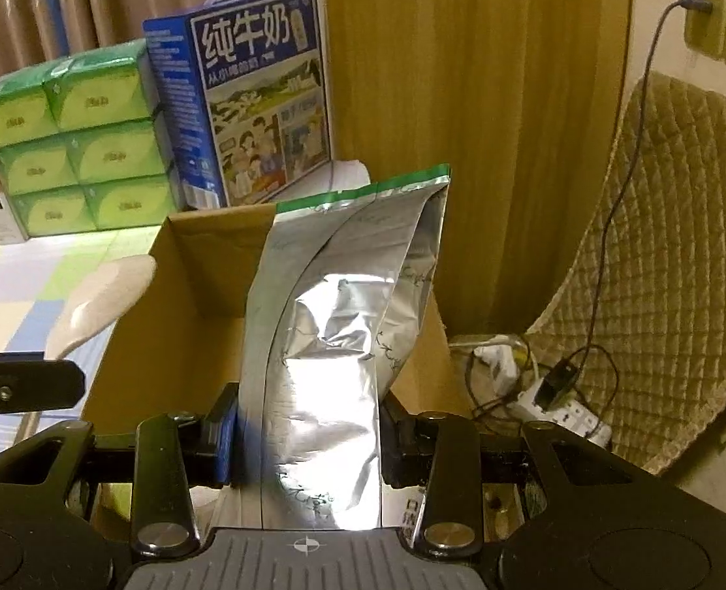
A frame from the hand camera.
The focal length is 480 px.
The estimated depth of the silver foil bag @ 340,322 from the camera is 11.7 cm.
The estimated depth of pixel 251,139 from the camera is 59.6 cm.
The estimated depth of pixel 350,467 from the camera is 10.0 cm.
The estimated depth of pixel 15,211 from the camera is 59.0 cm.
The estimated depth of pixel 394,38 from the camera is 63.1 cm.
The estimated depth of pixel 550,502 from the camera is 6.5 cm.
